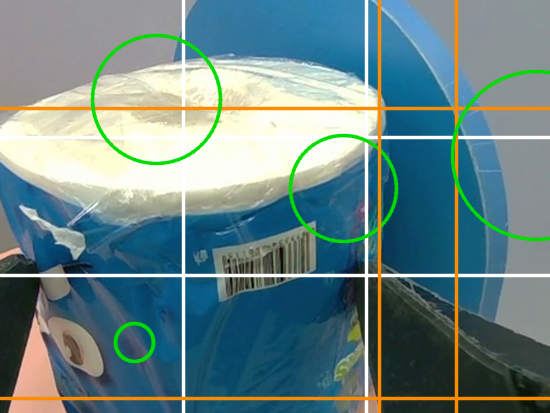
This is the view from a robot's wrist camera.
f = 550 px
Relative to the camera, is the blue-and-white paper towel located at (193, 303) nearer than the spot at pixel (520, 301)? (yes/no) yes
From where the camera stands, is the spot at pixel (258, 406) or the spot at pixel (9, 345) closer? spot at pixel (9, 345)
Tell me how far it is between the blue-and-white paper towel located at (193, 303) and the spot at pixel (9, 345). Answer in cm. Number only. 4.5
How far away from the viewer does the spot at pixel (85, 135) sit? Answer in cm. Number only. 13.4
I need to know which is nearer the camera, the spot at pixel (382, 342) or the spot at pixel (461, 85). spot at pixel (382, 342)
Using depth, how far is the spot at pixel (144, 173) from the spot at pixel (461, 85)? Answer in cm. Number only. 10.7
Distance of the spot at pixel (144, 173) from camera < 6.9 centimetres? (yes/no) no
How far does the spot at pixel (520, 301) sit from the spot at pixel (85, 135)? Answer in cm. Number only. 51.6
